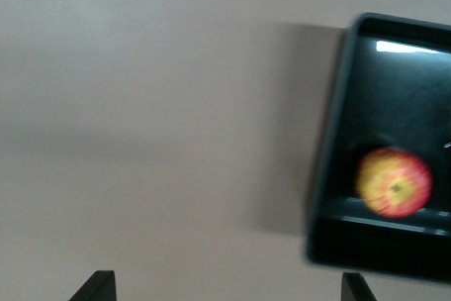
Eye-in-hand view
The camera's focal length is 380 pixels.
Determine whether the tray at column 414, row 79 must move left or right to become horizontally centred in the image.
left
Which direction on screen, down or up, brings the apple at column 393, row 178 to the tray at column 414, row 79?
up
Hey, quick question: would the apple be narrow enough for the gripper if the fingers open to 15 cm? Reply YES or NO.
YES
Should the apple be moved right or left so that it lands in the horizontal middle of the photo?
left
